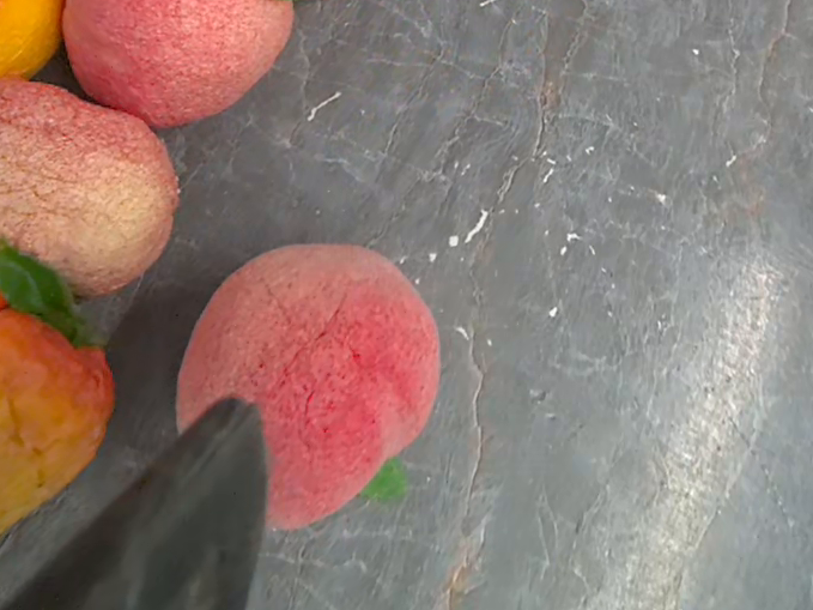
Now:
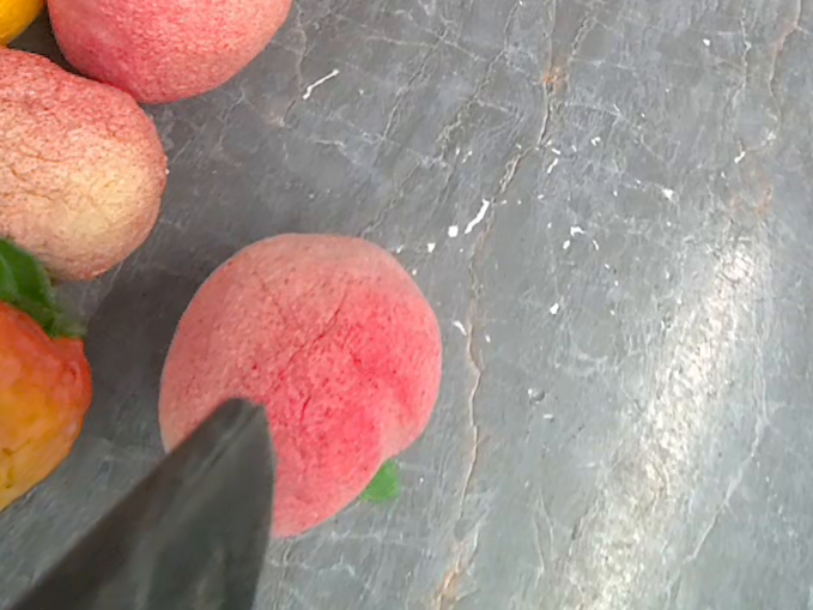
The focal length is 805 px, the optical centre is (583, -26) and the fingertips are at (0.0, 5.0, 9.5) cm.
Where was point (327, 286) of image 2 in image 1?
[328, 289]
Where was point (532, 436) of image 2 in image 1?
[534, 435]
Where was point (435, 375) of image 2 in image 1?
[433, 371]
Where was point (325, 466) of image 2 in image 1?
[329, 457]
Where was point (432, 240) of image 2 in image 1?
[434, 250]
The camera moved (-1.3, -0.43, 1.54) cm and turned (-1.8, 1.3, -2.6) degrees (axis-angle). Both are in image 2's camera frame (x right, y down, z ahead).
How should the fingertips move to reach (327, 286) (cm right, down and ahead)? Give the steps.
Same point in image 1: (328, 289)
Lens distortion: small
Corrected for the turn = (328, 289) rotated by (1.8, -1.3, 2.6) degrees = (297, 250)
Disparity in y = 250 - 286 = -36 px
Pixels from centre = 250 - (-26) = 276 px
Depth = (focal length * move down - pixels from centre * move ahead) / disparity = (805 * (-0.43) - 276 * 1.54) / (-36) = (-346.15 - 425.04) / (-36) = -771.19 / (-36) = 21.4 cm
Right of the camera ~ -6.8 cm
Down from the camera ~ 7.8 cm
From the fingertips = (right, down, depth) - fingertips = (-6.8, 7.8, 21.4) - (0.0, 5.0, 9.5) = (-6.8, 2.8, 11.9) cm
Between the fingers? no
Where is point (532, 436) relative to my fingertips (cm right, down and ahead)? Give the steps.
Same point in image 1: (534, 435)
Lens distortion: small
Corrected for the turn = (534, 435) rotated by (1.8, -1.3, 2.6) degrees = (497, 400)
Disparity in y = 400 - 436 = -36 px
Pixels from centre = 400 - (-26) = 426 px
Depth = (focal length * move down - pixels from centre * move ahead) / disparity = (805 * (-0.43) - 426 * 1.54) / (-36) = (-346.15 - 656.04) / (-36) = -1002.19 / (-36) = 27.8 cm
Right of the camera ~ -1.8 cm
Down from the camera ~ 14.9 cm
From the fingertips = (right, down, depth) - fingertips = (-1.8, 14.9, 27.8) - (0.0, 5.0, 9.5) = (-1.8, 9.9, 18.3) cm
Between the fingers? no
